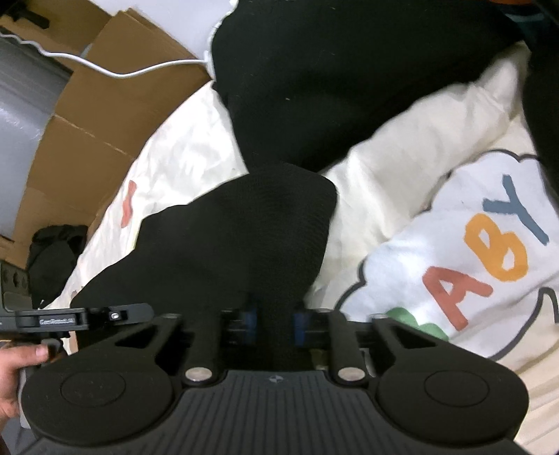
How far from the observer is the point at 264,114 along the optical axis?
177 millimetres

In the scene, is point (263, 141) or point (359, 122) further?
point (263, 141)

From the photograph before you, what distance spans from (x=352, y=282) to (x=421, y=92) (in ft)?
0.446

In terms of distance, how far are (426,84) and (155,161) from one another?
343mm

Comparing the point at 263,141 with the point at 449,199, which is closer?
the point at 449,199

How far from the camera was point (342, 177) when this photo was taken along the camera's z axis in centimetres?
16.1

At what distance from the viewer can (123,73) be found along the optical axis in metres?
0.296

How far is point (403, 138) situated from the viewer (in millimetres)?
143

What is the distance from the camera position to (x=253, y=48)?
0.189 metres

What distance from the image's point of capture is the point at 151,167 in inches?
13.30

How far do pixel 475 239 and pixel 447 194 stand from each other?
31 mm

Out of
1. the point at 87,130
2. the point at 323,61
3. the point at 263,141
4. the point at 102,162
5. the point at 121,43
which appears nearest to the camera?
the point at 323,61

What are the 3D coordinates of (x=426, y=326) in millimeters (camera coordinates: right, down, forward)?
(82, 49, 121)

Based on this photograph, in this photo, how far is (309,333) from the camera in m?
0.088

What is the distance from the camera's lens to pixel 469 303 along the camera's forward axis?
109mm

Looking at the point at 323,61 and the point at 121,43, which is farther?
the point at 121,43

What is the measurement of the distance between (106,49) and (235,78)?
26.1 cm

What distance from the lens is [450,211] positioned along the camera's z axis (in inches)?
4.80

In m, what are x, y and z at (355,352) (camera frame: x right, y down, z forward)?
(0.022, 0.032, 0.065)

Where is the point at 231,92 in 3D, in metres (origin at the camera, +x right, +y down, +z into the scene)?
(-0.042, -0.133, 0.211)

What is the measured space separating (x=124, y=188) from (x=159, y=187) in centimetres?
12.6

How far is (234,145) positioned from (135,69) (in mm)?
250

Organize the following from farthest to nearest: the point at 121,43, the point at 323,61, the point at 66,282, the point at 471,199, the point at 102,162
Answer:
the point at 66,282 > the point at 102,162 > the point at 121,43 > the point at 323,61 > the point at 471,199
